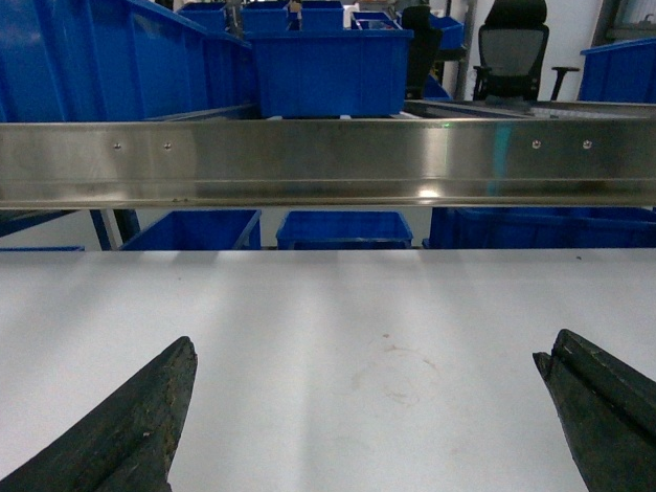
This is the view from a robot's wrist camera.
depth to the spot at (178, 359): 8.9 centimeters
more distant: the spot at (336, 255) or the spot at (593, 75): The spot at (593, 75)
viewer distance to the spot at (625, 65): 111.2 centimeters
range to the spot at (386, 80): 93.6 centimeters
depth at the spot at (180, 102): 74.2 centimeters
